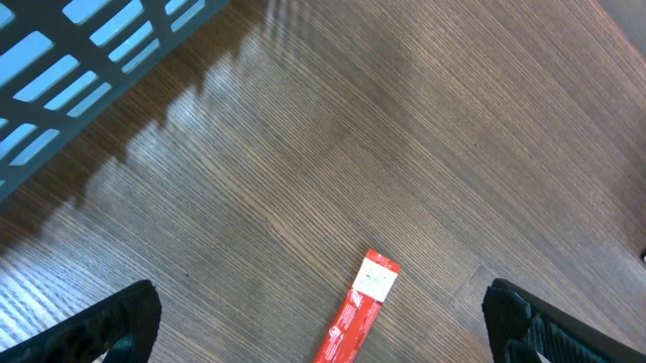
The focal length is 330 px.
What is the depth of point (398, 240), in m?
0.268
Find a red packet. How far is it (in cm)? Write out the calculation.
Pixel: (378, 273)
Endpoints: (342, 305), (373, 321)
Apparent span = sqrt((373 - 342)**2 + (321 - 305)**2) = 35 px
Real span ~ 2.8 cm
Distance from the camera = focal length * real span / apparent span = 330 * 2.8 / 35 = 26.4 cm
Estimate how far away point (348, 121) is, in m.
0.263
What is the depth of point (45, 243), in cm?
21.4
